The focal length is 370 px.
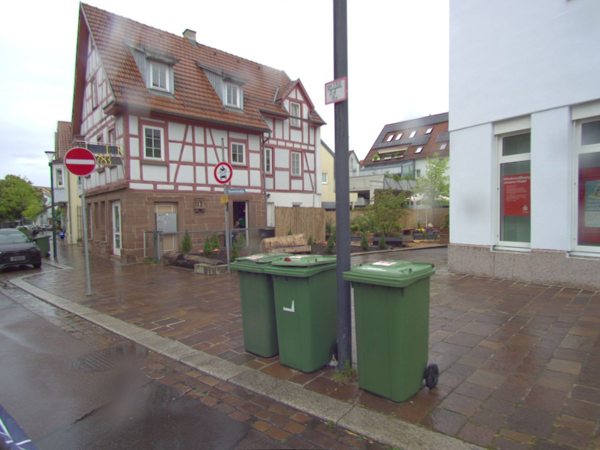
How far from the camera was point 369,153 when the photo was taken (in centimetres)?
5143

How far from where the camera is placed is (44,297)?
7622 mm

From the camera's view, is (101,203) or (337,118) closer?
(337,118)

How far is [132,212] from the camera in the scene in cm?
1352

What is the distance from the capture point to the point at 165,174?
47.2ft

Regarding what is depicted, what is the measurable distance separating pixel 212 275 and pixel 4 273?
8.48m

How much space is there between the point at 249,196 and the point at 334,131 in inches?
554

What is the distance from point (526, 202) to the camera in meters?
7.91

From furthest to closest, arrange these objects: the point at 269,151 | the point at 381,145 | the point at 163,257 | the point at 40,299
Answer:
1. the point at 381,145
2. the point at 269,151
3. the point at 163,257
4. the point at 40,299

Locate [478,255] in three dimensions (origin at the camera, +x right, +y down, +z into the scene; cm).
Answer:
(394, 64, 840)

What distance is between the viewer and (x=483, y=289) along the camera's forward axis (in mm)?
8310

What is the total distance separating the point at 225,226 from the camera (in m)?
16.3

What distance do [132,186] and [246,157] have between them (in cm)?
533

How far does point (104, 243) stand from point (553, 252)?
51.4ft

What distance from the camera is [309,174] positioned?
21.8 metres

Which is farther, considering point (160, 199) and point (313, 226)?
point (313, 226)

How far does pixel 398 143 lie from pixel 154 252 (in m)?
42.0

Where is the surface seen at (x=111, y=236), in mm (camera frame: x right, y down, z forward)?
(-7848, 445, 15358)

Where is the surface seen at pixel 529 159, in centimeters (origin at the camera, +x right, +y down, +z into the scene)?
(468, -130, 779)

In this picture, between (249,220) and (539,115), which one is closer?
(539,115)

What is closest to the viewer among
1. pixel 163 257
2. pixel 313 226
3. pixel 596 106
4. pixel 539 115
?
pixel 596 106

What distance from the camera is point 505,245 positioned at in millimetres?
8180

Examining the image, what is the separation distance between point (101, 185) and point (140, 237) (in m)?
4.28
